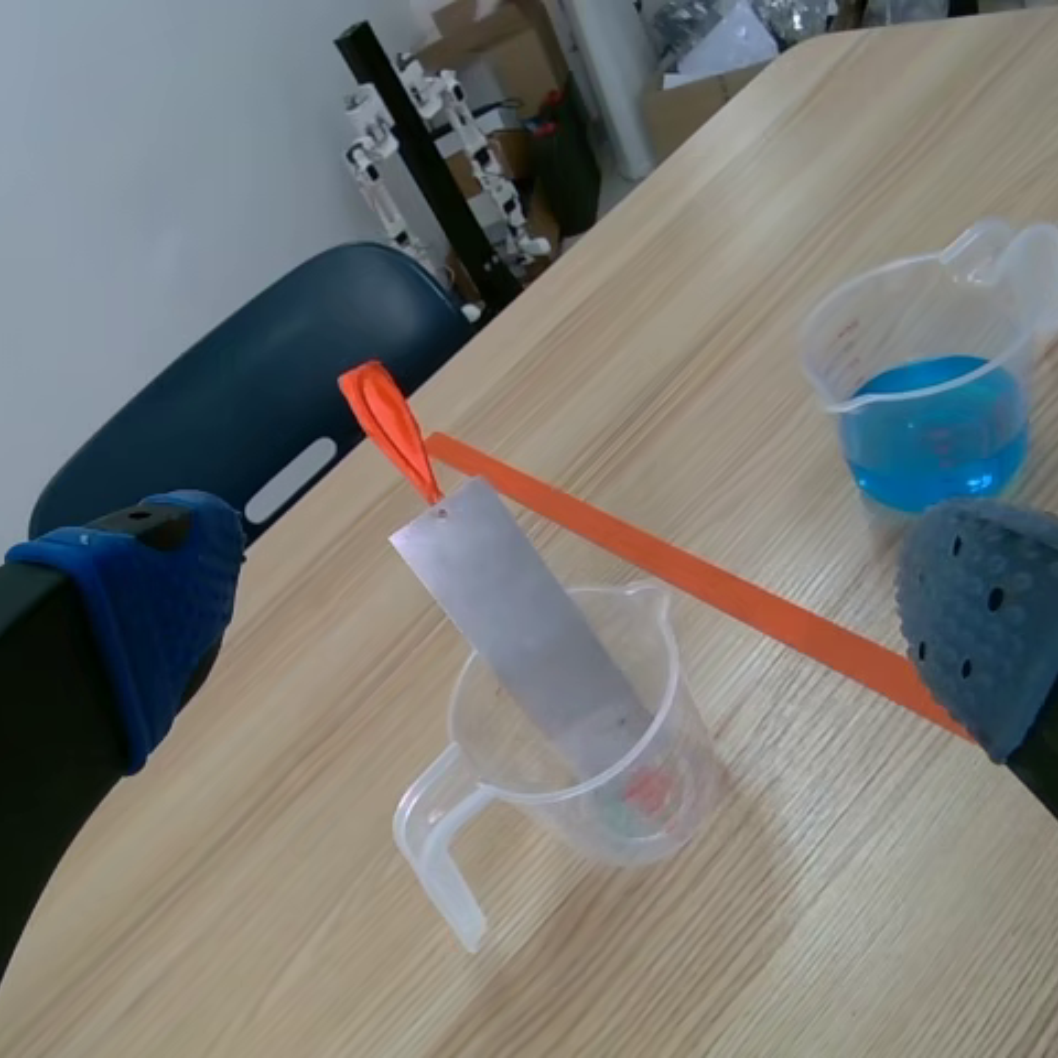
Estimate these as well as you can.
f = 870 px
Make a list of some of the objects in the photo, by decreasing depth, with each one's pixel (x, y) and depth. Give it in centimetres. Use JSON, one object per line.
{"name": "cardboard box", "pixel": [673, 115], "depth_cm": 236.0}
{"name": "cardboard box", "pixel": [519, 40], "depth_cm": 227.3}
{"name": "dark blue chair", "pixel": [254, 413], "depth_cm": 78.9}
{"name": "orange tape strip", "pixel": [814, 635], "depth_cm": 38.4}
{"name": "clear plastic measuring cup", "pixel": [653, 799], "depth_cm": 30.8}

